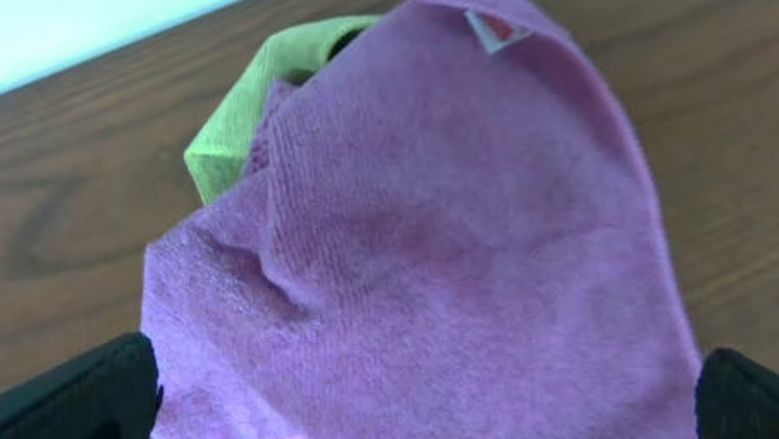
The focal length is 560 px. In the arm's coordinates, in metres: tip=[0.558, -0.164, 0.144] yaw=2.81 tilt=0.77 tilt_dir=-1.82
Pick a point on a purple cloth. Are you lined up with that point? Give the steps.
Purple cloth: pixel (417, 315)
Spot straight below the gripper: (449, 383)
Offset right in the picture ≈ -0.011 m
Offset up in the picture ≈ 0.022 m
Picture right, in the arm's axes = (cos(yaw), sin(yaw)) = (cos(2.81), sin(2.81)) = (-0.946, 0.326)
Picture up, in the arm's axes = (-sin(yaw), cos(yaw)) = (-0.326, -0.946)
Move = offset right × picture right + offset up × picture up = -0.011 × (-0.946, 0.326) + 0.022 × (-0.326, -0.946) = (0.003, -0.024) m
Target = tip + move = (0.558, -0.164) + (0.003, -0.024) = (0.561, -0.188) m
Length of the move = √(0.003² + (-0.024)²) = 0.024 m
Lined up (within 0.02 m)? 0.024 ≥ 0.02, so no
